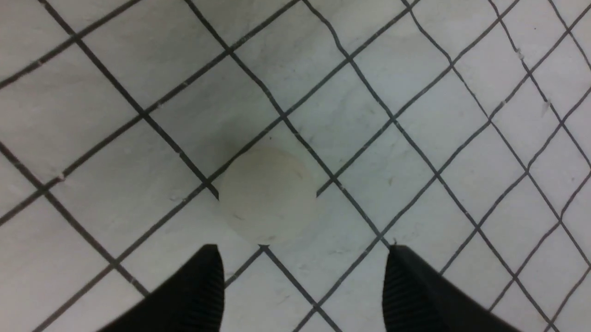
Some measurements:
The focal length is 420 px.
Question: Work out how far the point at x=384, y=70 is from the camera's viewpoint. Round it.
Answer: Around 22cm

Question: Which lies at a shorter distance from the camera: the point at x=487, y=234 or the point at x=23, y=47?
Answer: The point at x=23, y=47

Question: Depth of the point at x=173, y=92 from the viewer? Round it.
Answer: Around 18cm

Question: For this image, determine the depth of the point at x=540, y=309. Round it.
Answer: Around 25cm

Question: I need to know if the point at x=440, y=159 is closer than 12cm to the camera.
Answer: No

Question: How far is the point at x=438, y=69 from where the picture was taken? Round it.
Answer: Around 23cm

